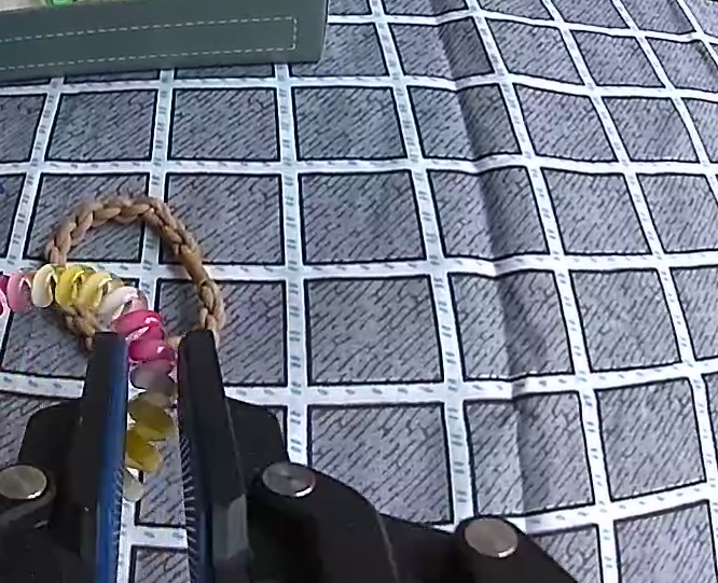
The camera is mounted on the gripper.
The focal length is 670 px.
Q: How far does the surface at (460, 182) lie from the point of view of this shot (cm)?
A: Around 22.1 cm.
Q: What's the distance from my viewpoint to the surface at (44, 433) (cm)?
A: Around 8.4 cm.
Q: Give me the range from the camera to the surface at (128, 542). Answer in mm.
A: Around 152 mm.
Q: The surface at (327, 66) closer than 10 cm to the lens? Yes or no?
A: No.
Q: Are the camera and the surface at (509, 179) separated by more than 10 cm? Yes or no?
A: Yes.
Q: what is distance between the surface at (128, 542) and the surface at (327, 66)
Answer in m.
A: Around 0.179 m.
